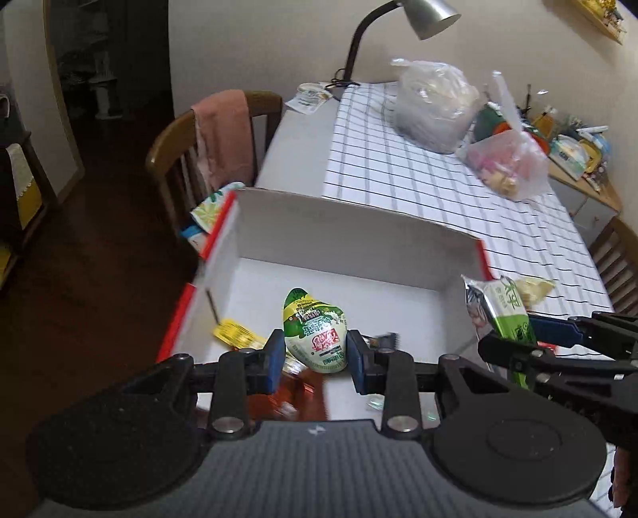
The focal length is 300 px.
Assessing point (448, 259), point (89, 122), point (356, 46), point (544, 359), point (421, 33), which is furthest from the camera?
point (89, 122)

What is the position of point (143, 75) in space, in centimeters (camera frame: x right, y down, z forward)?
(-146.5, -161.4, 183.3)

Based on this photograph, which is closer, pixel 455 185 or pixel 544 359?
pixel 544 359

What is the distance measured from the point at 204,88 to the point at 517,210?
106.7 centimetres

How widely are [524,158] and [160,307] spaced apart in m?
1.298

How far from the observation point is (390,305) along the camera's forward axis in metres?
0.358

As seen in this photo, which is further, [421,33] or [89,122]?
[89,122]

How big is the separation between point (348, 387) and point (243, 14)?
1.046m

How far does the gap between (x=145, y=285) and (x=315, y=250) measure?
42.59 inches

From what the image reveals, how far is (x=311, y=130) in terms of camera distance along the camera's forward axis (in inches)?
24.07

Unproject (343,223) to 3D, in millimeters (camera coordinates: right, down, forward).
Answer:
(30, -45, 314)

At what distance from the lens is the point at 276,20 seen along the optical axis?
27.60 inches

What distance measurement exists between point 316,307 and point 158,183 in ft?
1.632

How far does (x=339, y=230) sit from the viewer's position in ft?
1.057

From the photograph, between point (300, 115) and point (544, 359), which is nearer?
point (544, 359)

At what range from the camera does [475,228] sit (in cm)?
48.2

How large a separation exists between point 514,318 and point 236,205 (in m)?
0.271

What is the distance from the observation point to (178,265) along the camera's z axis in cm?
122.2

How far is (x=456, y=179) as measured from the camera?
1.889ft

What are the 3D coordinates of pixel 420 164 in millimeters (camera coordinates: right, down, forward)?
(225, -216, 587)

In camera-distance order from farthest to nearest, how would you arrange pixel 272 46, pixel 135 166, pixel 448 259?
1. pixel 135 166
2. pixel 272 46
3. pixel 448 259

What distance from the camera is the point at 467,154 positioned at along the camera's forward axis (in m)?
0.607

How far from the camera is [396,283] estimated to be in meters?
0.377
